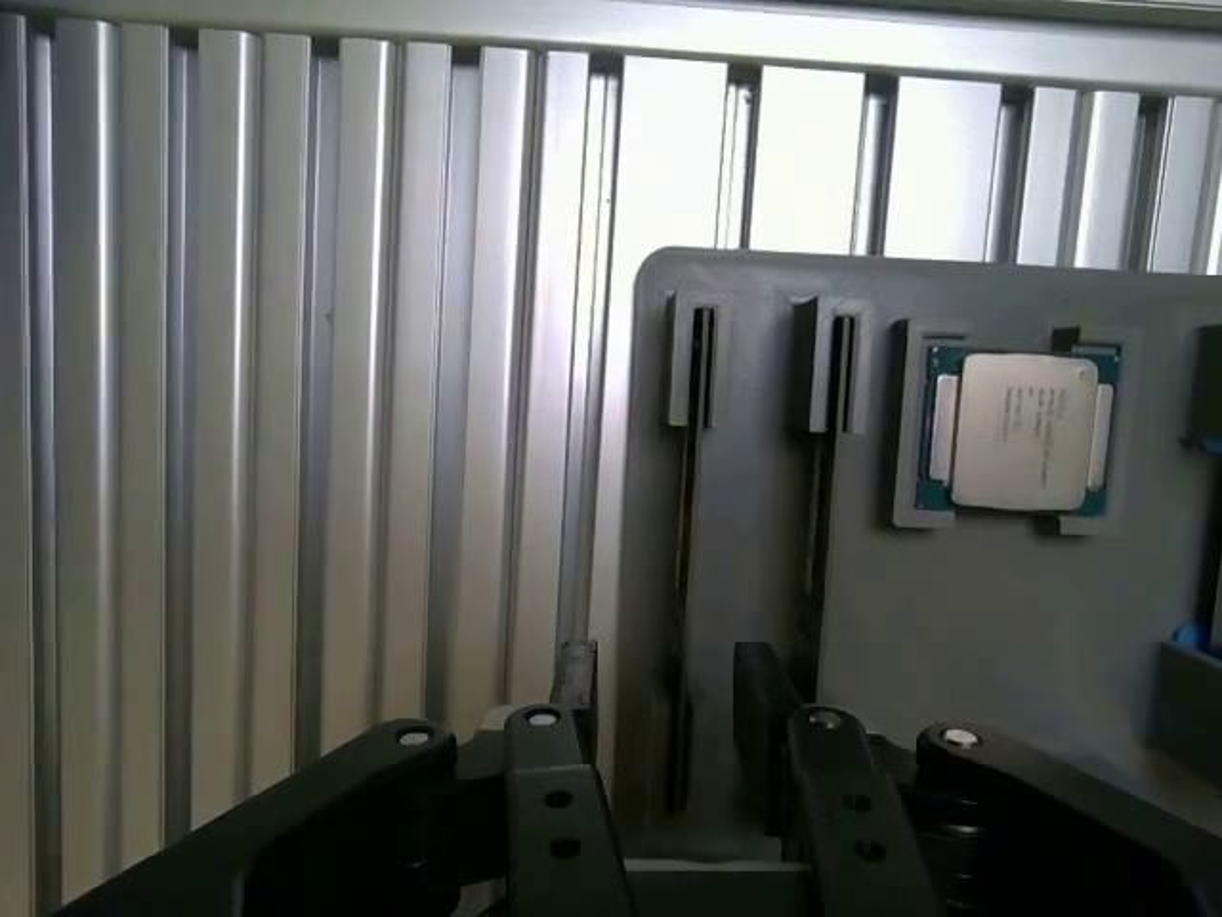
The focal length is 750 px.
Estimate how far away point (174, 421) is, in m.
0.222
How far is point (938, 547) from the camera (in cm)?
21.8
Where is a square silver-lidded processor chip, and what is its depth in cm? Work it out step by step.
Position in the image: (1024, 425)
Edges: (1017, 508), (1030, 354)
Size in the image = √((1030 - 1017)² + (508 - 354)²) = 155 px
Actual size ≈ 4.2 cm
Distance = focal length · actual size / size in the image = 750 · 4.2 / 155 = 20.3 cm
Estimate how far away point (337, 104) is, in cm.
21.7
